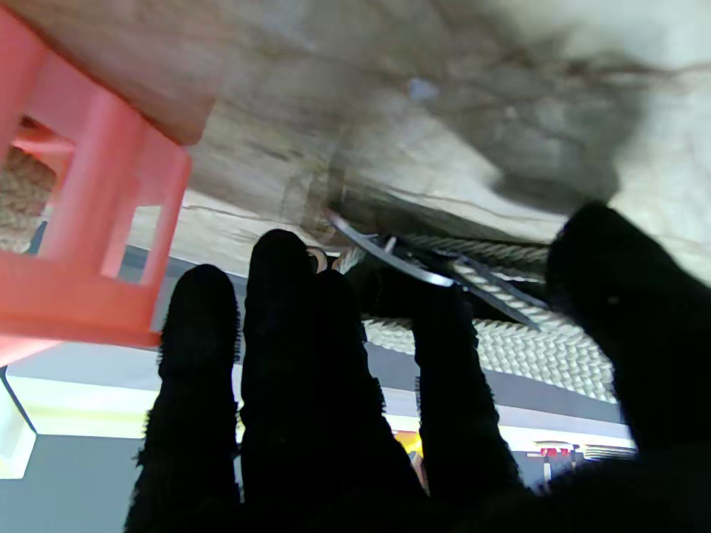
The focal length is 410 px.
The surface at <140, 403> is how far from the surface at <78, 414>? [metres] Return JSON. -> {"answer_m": 0.043}
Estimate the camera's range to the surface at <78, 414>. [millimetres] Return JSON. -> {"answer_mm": 310}
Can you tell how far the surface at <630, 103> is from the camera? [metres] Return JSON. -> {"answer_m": 0.061}
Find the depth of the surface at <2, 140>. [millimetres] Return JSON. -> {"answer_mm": 67}
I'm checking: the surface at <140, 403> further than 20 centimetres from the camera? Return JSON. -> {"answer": true}
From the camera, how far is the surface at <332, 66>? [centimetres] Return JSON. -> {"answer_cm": 6.8}
